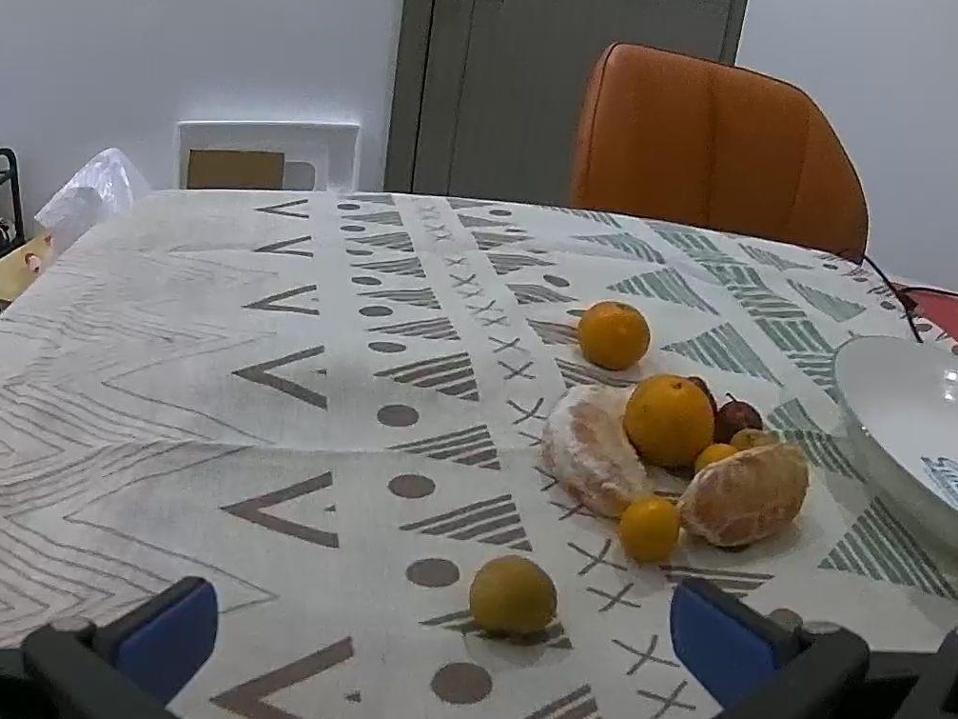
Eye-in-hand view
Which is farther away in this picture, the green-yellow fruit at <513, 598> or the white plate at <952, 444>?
the white plate

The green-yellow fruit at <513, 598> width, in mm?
28 mm

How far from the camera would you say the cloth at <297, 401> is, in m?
0.311 m

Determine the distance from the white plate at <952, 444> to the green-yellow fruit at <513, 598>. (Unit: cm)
32.1 cm

